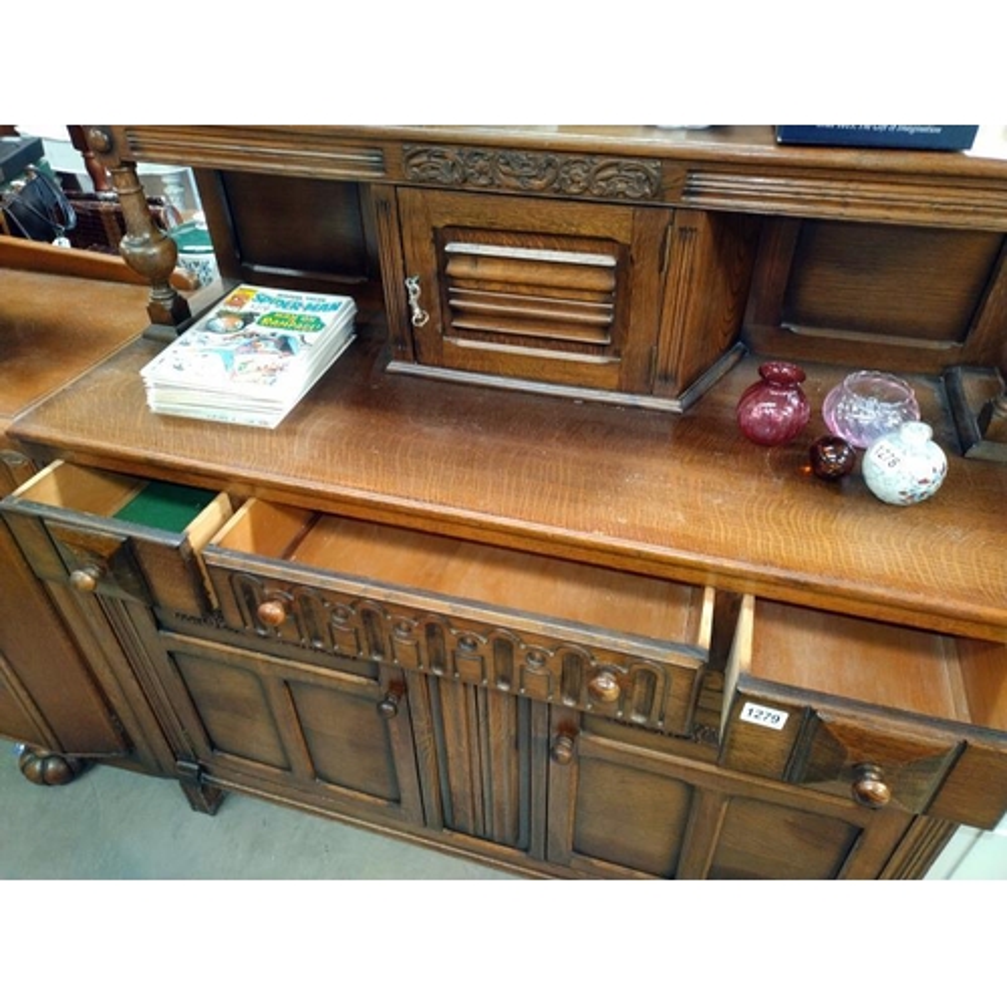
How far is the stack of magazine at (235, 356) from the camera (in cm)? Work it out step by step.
Edge pixels: (154, 357), (341, 356)
Physical size ~ 24.9 cm
Size in the image = sqrt((341 - 154)**2 + (357 - 356)**2) = 187 px
Focal length ~ 800 px
Distance = focal length * physical size / size in the image = 800 * 24.9 / 187 = 106.5 cm
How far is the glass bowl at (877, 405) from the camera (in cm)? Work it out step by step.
Edge pixels: (826, 428), (908, 384)
Physical size ~ 11.0 cm
Size in the image = sqrt((908 - 826)**2 + (428 - 384)**2) = 93 px
Distance = focal length * physical size / size in the image = 800 * 11.0 / 93 = 94.6 cm
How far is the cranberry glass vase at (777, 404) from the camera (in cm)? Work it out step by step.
Edge pixels: (772, 360), (772, 446)
Physical size ~ 10.1 cm
Size in the image = 446 - 360 = 86 px
Distance = focal length * physical size / size in the image = 800 * 10.1 / 86 = 94.0 cm
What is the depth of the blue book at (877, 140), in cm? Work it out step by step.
Edge pixels: (775, 137), (975, 137)
Physical size ~ 18.6 cm
Size in the image = 975 - 775 = 200 px
Distance = focal length * physical size / size in the image = 800 * 18.6 / 200 = 74.4 cm
